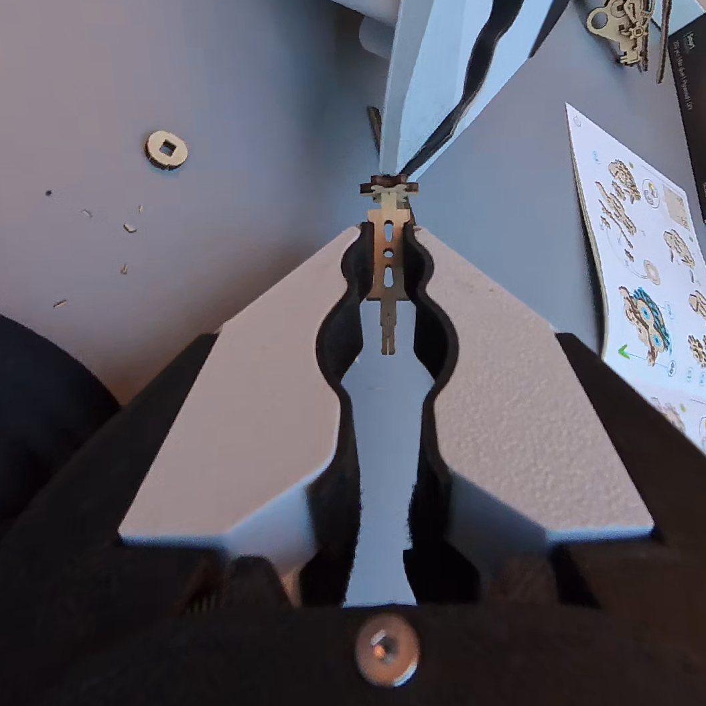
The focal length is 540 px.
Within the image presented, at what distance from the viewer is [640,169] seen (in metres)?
0.315

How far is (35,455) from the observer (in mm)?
100

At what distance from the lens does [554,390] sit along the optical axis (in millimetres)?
83

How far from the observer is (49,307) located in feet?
0.396

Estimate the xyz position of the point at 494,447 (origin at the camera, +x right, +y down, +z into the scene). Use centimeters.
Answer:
(2.0, 1.2, 7.6)

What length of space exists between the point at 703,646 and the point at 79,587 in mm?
65

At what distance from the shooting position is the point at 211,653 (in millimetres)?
56

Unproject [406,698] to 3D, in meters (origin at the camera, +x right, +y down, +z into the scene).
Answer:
(0.005, 0.030, 0.052)

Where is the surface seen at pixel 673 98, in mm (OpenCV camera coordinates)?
(256, -203, 386)

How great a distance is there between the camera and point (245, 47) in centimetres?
16.1

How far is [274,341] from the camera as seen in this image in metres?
0.096

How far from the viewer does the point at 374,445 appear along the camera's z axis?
16.2 centimetres

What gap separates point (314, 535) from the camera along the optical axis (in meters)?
0.077

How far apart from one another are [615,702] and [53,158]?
0.141 meters

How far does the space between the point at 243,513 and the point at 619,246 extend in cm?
25.6
